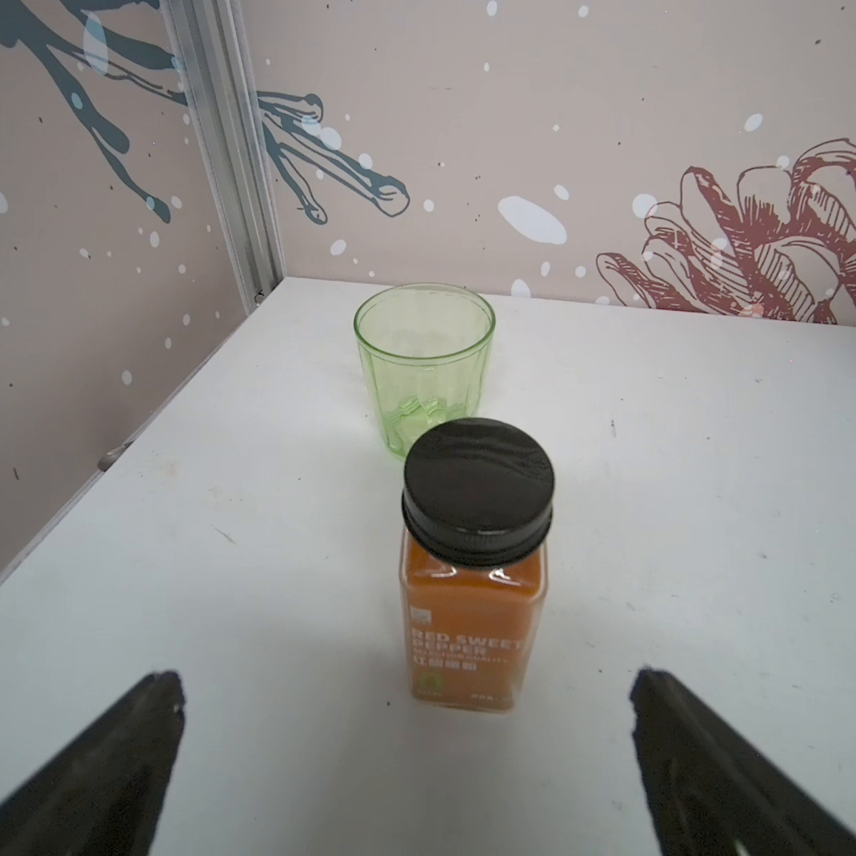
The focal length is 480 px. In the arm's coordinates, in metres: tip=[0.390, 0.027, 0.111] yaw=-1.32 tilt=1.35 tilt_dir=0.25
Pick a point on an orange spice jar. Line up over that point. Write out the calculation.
Orange spice jar: at (474, 592)
Where the gripper would land: (419, 832)
Error right in the image ≈ 0.018 m
Error up in the image ≈ 0.033 m
Image right, in the arm's axes = (cos(yaw), sin(yaw)) = (cos(-1.32), sin(-1.32)) = (0.248, -0.969)
Image up, in the arm's axes = (-sin(yaw), cos(yaw)) = (0.969, 0.248)
Move = error right × image right + error up × image up = 0.018 × (0.248, -0.969) + 0.033 × (0.969, 0.248) = (0.036, -0.009) m
New position = tip + move = (0.390, 0.027) + (0.036, -0.009) = (0.426, 0.018) m
Distance to move = √(0.036² + (-0.009)²) = 0.037 m
Lined up already (within 0.02 m)? 0.037 ≥ 0.02, so no
